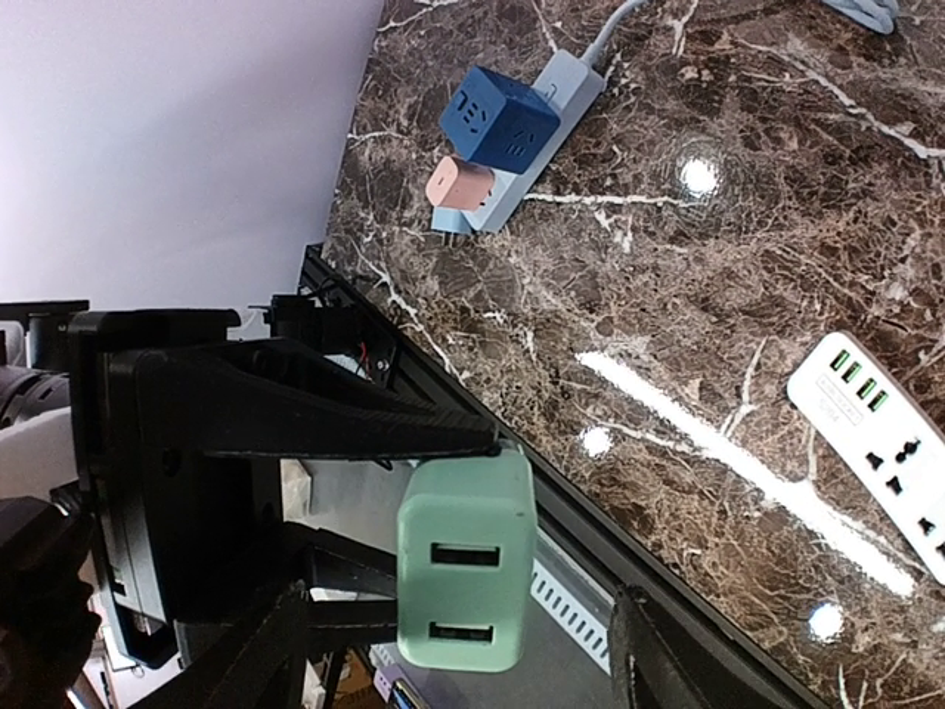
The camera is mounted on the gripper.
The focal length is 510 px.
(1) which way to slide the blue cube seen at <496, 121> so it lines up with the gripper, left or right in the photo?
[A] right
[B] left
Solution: [B]
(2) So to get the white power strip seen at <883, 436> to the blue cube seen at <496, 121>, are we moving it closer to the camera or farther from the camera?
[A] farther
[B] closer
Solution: [A]
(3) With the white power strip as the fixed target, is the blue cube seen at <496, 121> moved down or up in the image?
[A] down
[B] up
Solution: [A]
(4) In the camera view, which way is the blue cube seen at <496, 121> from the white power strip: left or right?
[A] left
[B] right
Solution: [A]
